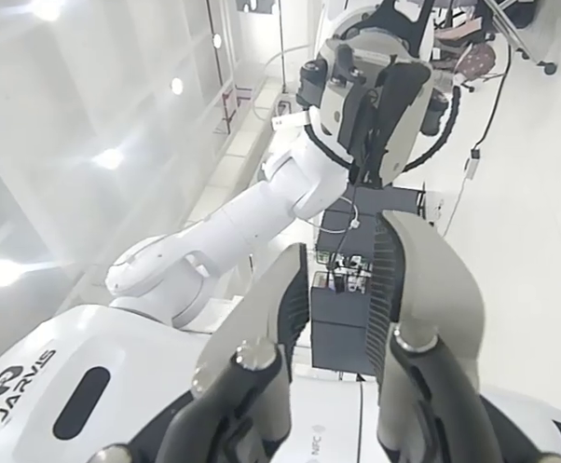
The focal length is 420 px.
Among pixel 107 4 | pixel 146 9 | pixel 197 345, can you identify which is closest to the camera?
pixel 197 345

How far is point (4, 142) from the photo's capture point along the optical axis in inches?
183.24

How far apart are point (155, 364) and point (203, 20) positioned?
24.593 ft

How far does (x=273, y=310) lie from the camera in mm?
99

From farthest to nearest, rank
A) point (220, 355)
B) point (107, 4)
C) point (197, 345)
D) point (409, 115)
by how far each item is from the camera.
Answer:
point (107, 4) > point (197, 345) > point (409, 115) > point (220, 355)

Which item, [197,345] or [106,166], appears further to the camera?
[106,166]

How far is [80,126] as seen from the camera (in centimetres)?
538.2

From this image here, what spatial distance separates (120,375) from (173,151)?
6.633 meters

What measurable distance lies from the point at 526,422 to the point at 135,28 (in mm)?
6528

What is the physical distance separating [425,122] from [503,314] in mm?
2572

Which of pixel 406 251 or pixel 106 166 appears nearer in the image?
pixel 406 251

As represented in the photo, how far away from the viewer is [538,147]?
2.187 metres

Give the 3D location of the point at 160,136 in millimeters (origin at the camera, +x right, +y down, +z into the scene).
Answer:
(-1727, -1406, 6486)

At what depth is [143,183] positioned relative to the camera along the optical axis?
6.300 m

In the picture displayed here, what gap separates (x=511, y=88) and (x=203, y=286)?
297.2 centimetres

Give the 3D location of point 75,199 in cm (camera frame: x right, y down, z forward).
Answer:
(-244.9, -37.7, 543.9)

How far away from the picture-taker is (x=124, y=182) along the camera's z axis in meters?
6.024

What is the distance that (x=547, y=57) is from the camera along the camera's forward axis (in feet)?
7.327

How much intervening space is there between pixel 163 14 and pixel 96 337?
6745mm

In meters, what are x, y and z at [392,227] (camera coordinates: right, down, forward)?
(0.032, -0.001, 0.112)

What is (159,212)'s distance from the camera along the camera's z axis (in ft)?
21.944

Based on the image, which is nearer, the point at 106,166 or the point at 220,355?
the point at 220,355

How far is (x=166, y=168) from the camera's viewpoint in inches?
260.47
